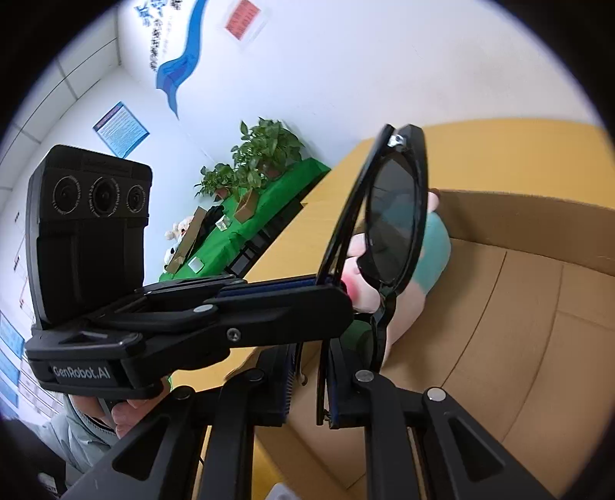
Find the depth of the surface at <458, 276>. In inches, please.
Roughly 9.5 in.
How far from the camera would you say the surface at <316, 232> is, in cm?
It's about 53.5 cm away.
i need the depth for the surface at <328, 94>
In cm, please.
Close to 73.9 cm.
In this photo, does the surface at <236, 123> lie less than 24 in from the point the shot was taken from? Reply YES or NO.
NO
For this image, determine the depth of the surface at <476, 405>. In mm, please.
Depth: 144 mm.
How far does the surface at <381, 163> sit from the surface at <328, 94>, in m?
Just about 0.918 m.
